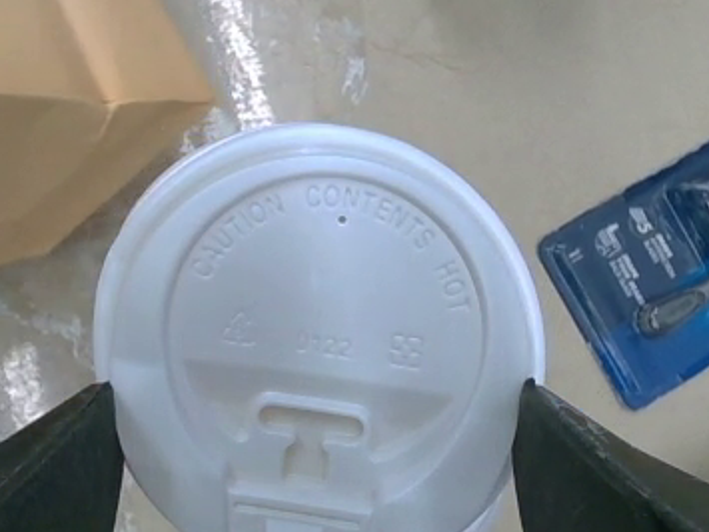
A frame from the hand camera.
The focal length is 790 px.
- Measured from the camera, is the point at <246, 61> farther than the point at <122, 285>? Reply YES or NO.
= YES
